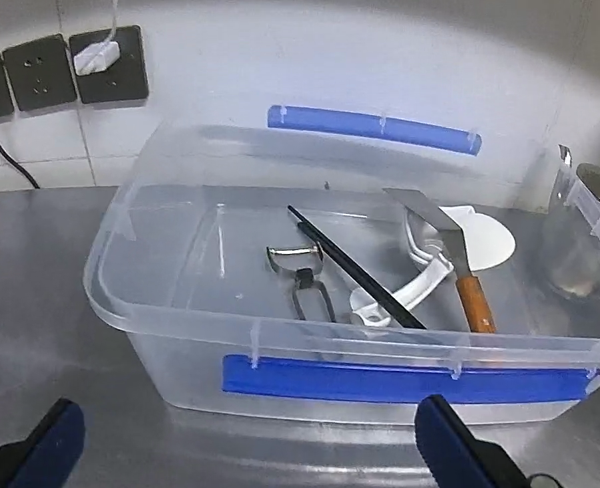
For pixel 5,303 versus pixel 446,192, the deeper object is pixel 446,192.
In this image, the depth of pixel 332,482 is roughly 26.2cm.
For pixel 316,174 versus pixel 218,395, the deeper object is pixel 316,174.
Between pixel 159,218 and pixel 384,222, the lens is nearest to pixel 159,218.
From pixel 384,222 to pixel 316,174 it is 10.3cm.
